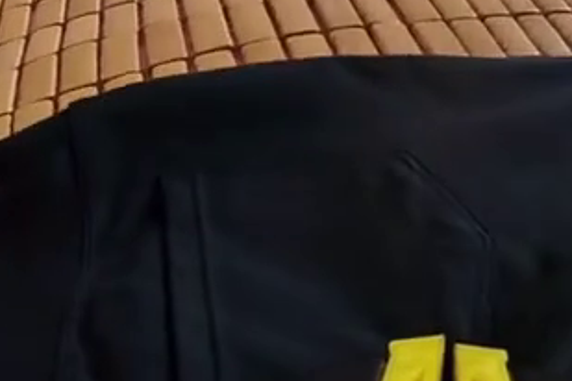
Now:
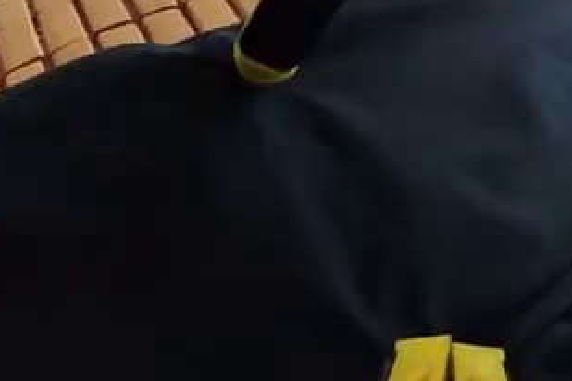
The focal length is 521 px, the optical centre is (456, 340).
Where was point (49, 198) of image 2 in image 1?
[228, 173]
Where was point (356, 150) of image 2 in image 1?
[523, 184]
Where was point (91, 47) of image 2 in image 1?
[280, 47]
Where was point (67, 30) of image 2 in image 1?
[256, 28]
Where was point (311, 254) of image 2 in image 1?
[473, 270]
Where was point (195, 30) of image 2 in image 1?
[378, 51]
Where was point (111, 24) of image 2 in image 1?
[298, 31]
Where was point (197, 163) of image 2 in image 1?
[375, 169]
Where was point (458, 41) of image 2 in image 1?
out of view
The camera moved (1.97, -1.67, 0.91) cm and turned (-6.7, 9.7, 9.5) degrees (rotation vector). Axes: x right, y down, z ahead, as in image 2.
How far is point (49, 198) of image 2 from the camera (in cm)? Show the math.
Match in image 1: (228, 173)
Lens distortion: too large to triangulate
Depth by eye ~ 15.9 cm
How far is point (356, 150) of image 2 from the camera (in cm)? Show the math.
Match in image 1: (523, 184)
Lens distortion: too large to triangulate
Depth by eye ~ 20.3 cm
